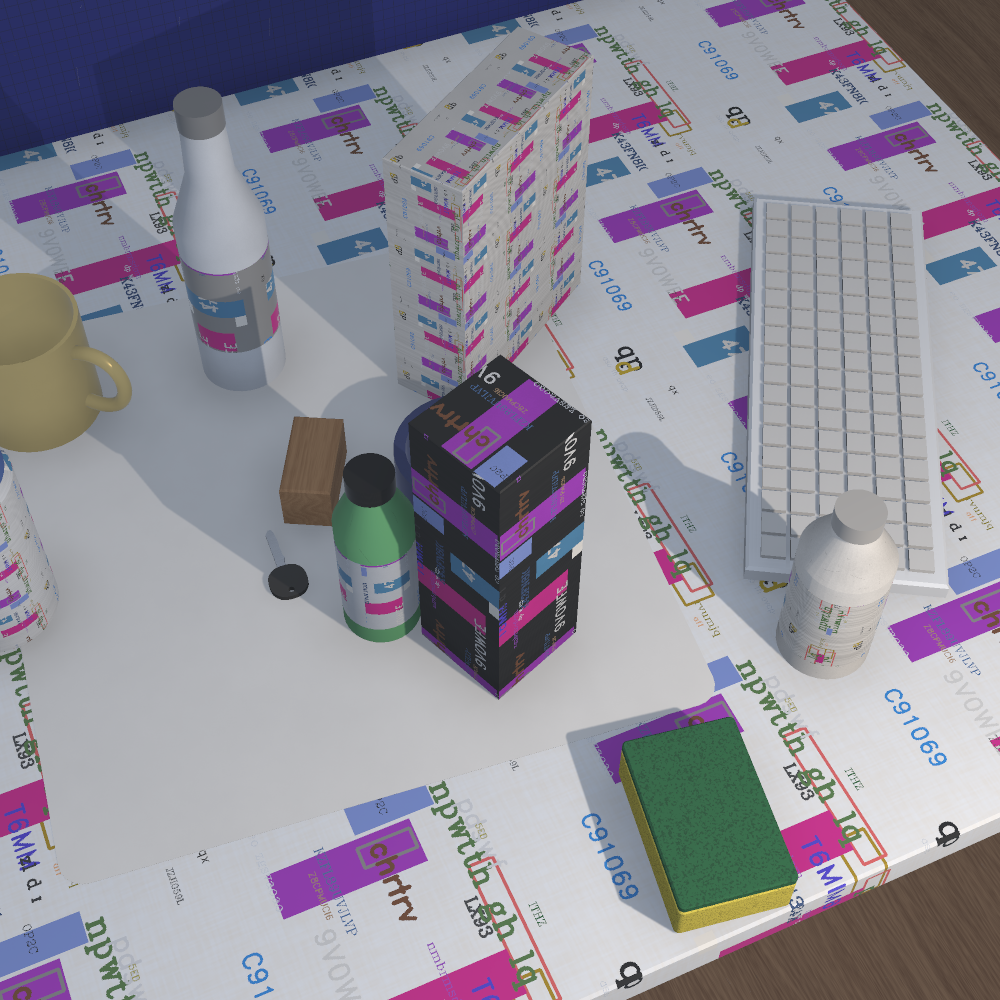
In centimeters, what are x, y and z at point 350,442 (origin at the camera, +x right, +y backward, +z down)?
(-10.4, -110.5, -4.0)

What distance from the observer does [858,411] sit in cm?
110.5

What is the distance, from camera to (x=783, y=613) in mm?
981

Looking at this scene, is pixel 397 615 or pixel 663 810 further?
pixel 397 615

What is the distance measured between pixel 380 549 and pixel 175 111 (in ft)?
0.972

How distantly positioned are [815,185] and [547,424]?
0.528 metres

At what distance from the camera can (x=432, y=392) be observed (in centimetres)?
112.1

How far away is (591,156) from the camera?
1.291m

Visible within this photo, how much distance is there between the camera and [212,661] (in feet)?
3.265

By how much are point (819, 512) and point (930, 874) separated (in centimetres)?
96.4

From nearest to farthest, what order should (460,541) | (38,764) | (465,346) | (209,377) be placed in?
(460,541) → (38,764) → (465,346) → (209,377)

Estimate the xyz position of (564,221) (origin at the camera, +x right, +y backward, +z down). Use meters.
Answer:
(0.045, -1.119, -0.196)

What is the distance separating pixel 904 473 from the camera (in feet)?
3.506

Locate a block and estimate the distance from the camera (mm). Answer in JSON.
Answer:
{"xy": [313, 471], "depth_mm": 1041}

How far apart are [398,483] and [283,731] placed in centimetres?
18.3

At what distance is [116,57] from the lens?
126.6 cm

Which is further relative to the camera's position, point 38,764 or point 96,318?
point 96,318

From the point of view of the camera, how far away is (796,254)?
1.199 meters
